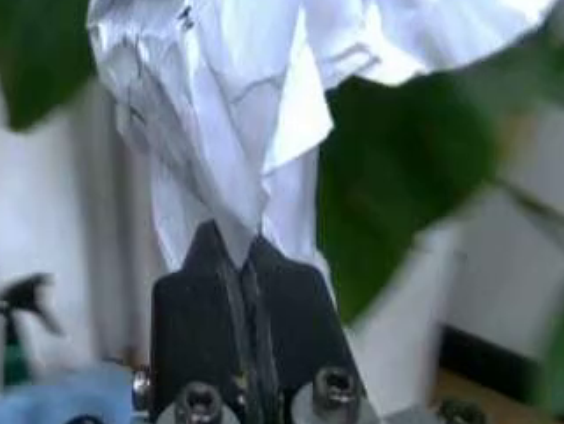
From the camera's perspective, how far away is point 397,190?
378 mm

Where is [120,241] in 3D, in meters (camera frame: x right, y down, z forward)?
(-0.255, 0.034, 0.859)

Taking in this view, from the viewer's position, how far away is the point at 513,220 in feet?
3.096

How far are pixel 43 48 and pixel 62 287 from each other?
1.711ft

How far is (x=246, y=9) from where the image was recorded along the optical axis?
125 mm

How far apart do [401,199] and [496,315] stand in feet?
2.267

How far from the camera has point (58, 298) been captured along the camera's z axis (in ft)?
2.595

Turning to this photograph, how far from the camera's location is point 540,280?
37.49 inches

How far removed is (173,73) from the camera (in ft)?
0.418

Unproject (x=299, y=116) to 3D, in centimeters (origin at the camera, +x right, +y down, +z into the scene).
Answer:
(0.3, -1.6, 12.8)

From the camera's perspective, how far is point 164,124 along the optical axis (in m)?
0.137

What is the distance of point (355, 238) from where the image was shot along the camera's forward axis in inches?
15.88

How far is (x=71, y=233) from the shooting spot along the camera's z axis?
2.528ft

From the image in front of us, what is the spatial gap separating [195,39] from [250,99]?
0.052 ft

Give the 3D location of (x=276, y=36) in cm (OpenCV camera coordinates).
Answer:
(-0.2, -2.8, 12.4)
